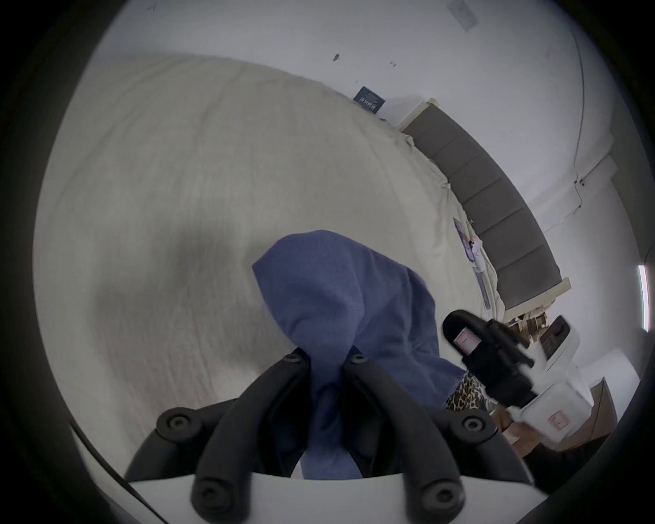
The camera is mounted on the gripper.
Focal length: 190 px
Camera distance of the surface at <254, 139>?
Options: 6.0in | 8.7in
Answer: 8.7in
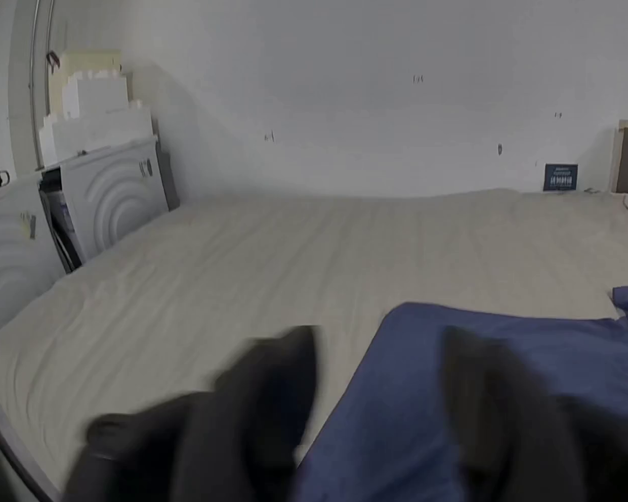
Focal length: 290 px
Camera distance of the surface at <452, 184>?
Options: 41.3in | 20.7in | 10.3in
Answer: 41.3in
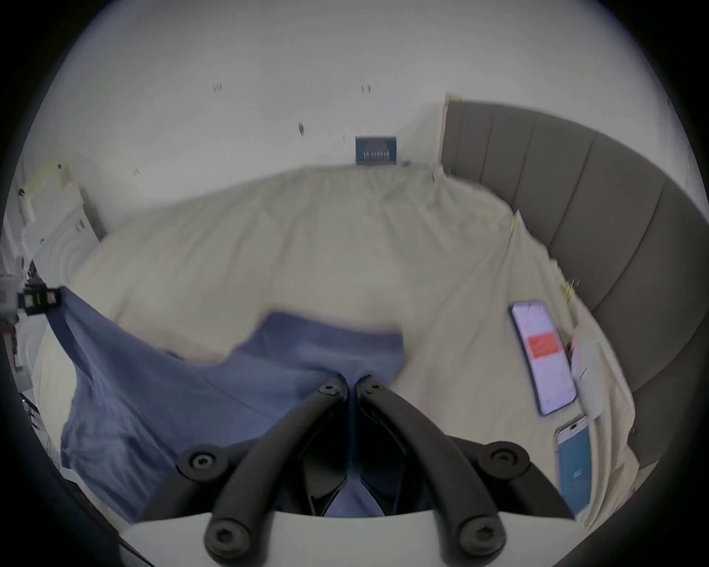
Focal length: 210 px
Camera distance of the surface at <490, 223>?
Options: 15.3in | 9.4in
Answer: 15.3in
